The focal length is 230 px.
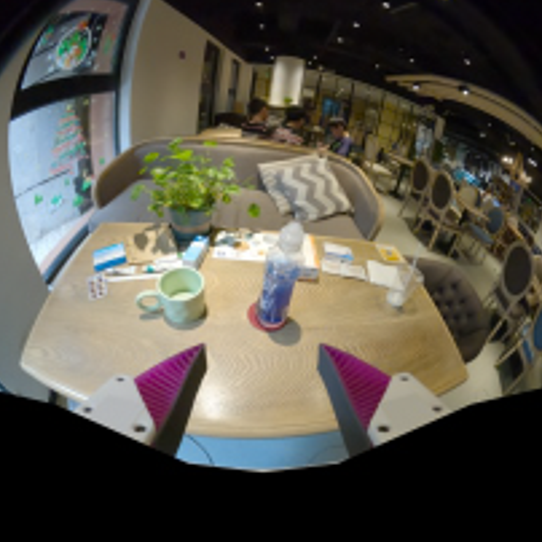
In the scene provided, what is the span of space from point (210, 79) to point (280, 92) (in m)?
1.656

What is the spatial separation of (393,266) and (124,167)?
166.3 centimetres

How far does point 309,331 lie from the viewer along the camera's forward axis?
51.4 centimetres

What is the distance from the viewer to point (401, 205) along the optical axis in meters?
3.503

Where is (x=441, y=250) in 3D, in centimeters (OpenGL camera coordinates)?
(227.2, 23.3, -249.4)

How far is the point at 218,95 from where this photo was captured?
11.665 feet

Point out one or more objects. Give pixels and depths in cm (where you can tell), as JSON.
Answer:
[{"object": "white cup", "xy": [401, 293], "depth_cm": 57.7}, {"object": "leafy green plant", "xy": [191, 181], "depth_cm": 56.6}, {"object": "green mug", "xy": [175, 296]}, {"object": "round wooden table", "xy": [232, 363], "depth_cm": 42.6}, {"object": "clear plastic water bottle", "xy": [283, 272]}, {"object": "patterned cushion", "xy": [307, 186], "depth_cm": 137.3}]

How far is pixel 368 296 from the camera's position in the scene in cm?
63.0

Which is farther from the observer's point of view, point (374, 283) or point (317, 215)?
point (317, 215)

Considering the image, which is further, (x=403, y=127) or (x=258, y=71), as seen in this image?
(x=403, y=127)

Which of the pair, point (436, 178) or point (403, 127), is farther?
point (403, 127)

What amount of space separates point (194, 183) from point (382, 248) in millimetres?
713

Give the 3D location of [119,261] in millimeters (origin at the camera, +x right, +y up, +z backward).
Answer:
(-428, 21, -563)

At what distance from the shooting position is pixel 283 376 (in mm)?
421

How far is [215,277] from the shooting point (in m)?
0.598

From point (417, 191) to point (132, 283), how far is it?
334.4cm

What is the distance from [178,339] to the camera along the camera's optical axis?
0.444 meters

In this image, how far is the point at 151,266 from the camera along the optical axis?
0.580m
